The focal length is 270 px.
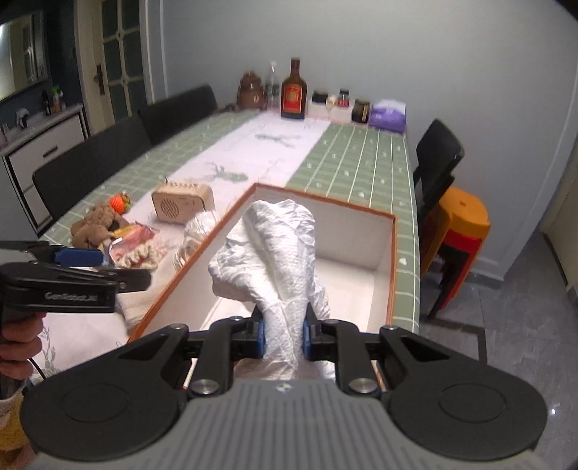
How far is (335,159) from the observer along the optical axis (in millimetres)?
731

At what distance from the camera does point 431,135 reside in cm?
78.2

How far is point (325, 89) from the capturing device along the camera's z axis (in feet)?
3.332

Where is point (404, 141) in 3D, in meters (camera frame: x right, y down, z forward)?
(0.448, -0.389, 0.904)

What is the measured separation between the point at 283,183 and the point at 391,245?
0.353 meters

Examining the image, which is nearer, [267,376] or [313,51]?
[267,376]

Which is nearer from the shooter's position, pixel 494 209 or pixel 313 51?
pixel 313 51

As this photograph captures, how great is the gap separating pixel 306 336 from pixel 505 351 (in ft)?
5.115

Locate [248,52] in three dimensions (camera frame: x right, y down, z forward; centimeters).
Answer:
(-16.7, -86.1, 98.9)

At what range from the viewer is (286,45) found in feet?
3.044

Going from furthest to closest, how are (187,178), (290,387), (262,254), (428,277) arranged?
(428,277) → (187,178) → (262,254) → (290,387)

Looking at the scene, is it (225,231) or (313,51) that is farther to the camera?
(313,51)

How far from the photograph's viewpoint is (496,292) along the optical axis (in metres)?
1.287

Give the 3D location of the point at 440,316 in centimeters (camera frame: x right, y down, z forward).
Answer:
(79.4, 36.8, 119.0)

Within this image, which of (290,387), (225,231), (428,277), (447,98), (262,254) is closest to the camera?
(290,387)

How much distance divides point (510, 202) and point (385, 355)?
1452mm

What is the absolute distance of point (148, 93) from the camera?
4.129ft

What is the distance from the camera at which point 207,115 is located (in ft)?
3.377

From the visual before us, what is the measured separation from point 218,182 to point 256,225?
52.2cm

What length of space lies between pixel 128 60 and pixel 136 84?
0.189 metres

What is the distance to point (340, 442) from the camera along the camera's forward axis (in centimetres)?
3.9

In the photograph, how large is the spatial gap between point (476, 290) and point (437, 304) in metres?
0.449

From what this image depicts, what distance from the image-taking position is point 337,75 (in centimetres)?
95.7
